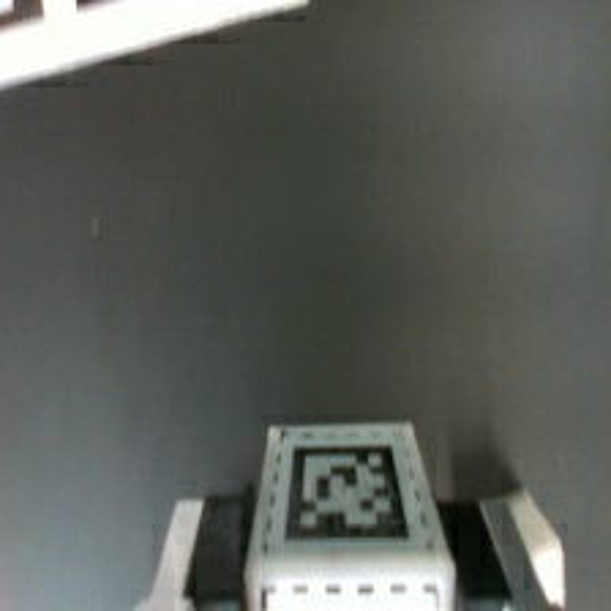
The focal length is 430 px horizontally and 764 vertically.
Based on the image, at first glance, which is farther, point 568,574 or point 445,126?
point 568,574

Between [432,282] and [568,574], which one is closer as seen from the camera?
[432,282]

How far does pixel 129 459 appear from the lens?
0.685 ft

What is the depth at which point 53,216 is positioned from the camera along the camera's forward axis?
0.192 metres

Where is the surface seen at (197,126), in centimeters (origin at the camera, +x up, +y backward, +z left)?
(4.3, -19.1, 5.0)

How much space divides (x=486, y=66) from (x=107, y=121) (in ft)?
0.556

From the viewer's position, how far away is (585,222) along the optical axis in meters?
0.210

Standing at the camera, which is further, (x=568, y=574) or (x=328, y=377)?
(x=568, y=574)

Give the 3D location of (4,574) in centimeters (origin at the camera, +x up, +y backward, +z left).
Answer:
(-7.6, -21.2, 15.1)

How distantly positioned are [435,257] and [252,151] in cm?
9.1

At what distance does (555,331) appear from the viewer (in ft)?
0.707

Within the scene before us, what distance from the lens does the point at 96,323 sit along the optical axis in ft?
0.655

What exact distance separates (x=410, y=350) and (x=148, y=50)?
0.467ft

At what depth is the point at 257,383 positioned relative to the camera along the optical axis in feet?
0.684

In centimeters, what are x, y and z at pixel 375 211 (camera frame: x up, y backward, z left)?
(2.4, -20.1, -3.0)

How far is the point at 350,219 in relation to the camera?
20.1 centimetres

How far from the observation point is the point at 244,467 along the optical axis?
0.214 metres

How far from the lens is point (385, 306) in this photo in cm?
20.8

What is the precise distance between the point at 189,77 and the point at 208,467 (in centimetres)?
10.4

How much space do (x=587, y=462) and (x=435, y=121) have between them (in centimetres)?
13.2

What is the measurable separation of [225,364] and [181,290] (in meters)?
0.028
